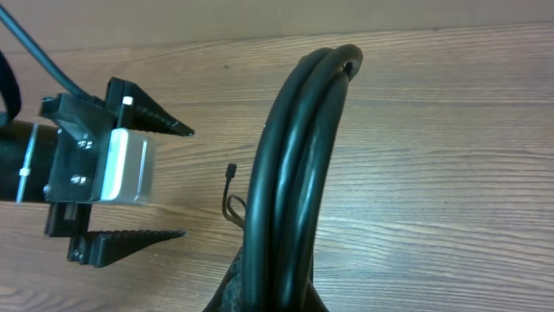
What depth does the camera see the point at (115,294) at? 0.466 metres
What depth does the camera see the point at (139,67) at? 0.668 metres
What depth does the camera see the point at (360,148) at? 0.490 metres
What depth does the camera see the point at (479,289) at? 0.380 metres
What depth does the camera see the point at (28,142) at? 0.190 metres
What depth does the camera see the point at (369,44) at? 0.574 metres
